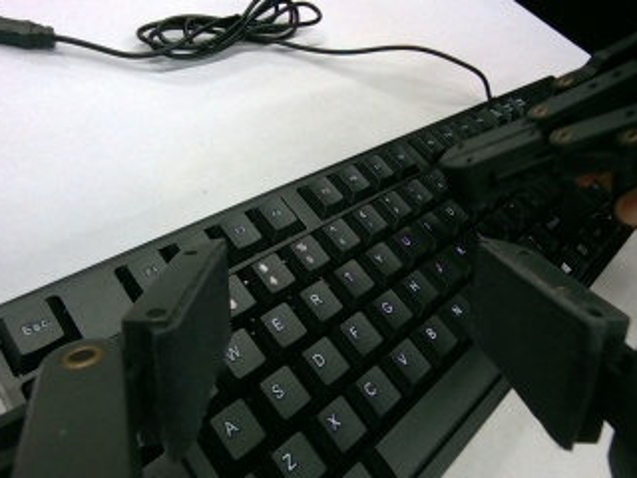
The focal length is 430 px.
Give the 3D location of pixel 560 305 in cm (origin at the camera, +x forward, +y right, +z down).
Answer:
(7.4, 4.2, 1.1)

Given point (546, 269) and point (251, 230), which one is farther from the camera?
point (251, 230)

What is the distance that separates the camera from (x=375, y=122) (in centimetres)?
28.5

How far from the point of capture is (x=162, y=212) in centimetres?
19.3

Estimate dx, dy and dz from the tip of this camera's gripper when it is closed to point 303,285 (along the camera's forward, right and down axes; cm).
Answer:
(5.8, -1.5, 1.1)

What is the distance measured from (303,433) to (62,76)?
0.21 metres

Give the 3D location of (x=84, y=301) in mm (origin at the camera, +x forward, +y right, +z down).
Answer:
(140, -77, 21)

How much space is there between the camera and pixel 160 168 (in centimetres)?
20.7

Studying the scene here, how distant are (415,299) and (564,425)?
10.8cm

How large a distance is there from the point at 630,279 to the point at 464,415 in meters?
0.18

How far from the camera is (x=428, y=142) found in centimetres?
24.9

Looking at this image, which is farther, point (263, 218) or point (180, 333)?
point (263, 218)

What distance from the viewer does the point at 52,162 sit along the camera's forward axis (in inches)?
7.49

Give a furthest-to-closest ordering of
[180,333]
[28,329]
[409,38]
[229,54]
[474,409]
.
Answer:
[409,38], [229,54], [474,409], [28,329], [180,333]

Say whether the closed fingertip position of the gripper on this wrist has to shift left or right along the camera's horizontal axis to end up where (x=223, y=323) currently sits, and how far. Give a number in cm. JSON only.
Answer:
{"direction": "left", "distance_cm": 3.0}

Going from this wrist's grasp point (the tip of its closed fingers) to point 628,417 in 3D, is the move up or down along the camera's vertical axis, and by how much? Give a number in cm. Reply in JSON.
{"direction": "down", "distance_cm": 1.9}

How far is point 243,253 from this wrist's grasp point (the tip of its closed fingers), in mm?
67

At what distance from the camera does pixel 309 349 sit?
15.3 cm

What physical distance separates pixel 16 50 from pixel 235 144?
12.3 cm

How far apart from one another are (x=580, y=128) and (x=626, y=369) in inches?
5.30

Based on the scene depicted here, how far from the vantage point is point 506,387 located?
178 millimetres

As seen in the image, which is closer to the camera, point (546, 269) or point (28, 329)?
point (546, 269)

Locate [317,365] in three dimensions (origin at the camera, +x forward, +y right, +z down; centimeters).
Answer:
(15.1, 0.0, 4.4)

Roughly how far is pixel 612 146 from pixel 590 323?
12.9 centimetres

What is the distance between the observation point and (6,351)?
12.6 cm

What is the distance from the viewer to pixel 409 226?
205 millimetres

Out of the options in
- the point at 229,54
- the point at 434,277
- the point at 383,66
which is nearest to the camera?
the point at 434,277
